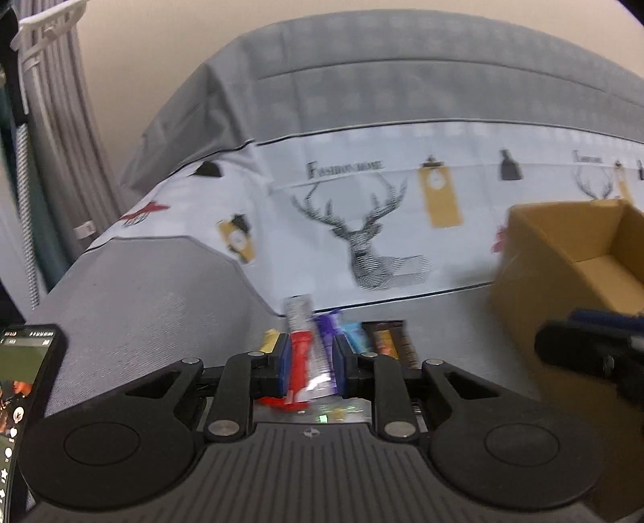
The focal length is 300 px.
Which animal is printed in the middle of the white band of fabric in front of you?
A deer's head with large antlers is printed there.

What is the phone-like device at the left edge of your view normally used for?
It is normally used for making calls, messaging and running apps.

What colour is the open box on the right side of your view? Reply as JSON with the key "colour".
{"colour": "brown"}

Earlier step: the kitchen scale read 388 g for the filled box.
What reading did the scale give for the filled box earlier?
388 g

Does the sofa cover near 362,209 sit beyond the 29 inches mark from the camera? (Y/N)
N

